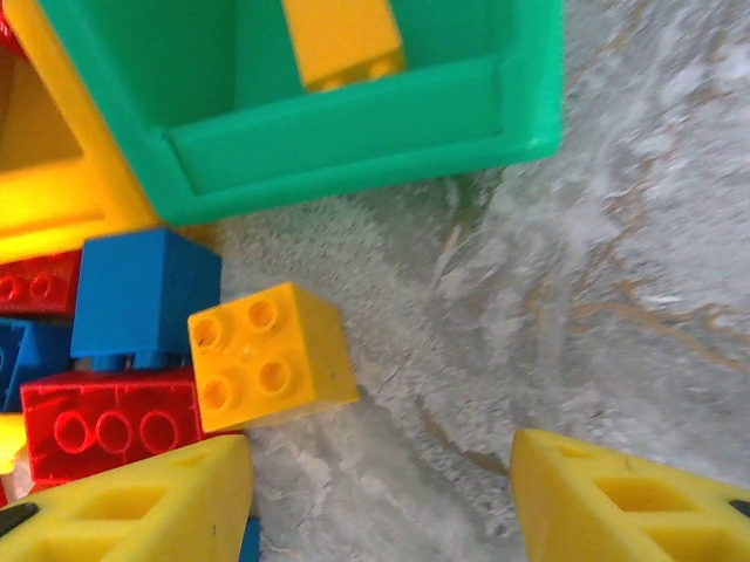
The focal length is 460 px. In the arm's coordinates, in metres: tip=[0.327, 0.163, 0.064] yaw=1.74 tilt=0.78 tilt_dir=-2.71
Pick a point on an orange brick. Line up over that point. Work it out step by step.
Orange brick: at (270, 357)
Spot straight below the gripper: (422, 443)
Error right in the image ≈ -0.029 m
Error up in the image ≈ 0.022 m
Image right, in the arm's axes = (cos(yaw), sin(yaw)) = (cos(1.74), sin(1.74)) = (-0.168, 0.986)
Image up, in the arm's axes = (-sin(yaw), cos(yaw)) = (-0.986, -0.168)
Move = error right * image right + error up * image up = -0.029 * (-0.168, 0.986) + 0.022 * (-0.986, -0.168) = (-0.017, -0.032) m
Goal = tip + move = (0.327, 0.163) + (-0.017, -0.032) = (0.310, 0.131) m
Length of the move = sqrt((-0.017)^2 + (-0.032)^2) = 0.036 m
Lined up to begin with (within 0.02 m)? 0.036 >= 0.02, so no
